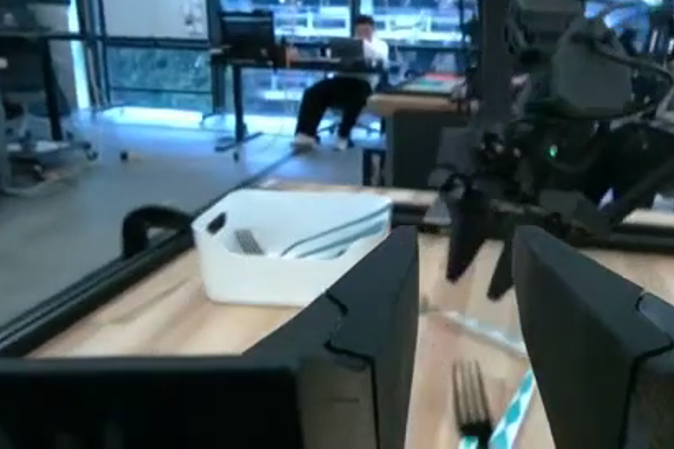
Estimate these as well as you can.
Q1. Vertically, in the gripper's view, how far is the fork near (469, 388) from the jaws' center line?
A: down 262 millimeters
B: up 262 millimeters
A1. A: down 262 millimeters

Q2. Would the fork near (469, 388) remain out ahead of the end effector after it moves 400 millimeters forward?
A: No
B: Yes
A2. A: No

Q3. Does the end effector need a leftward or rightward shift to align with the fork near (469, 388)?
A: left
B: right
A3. B: right

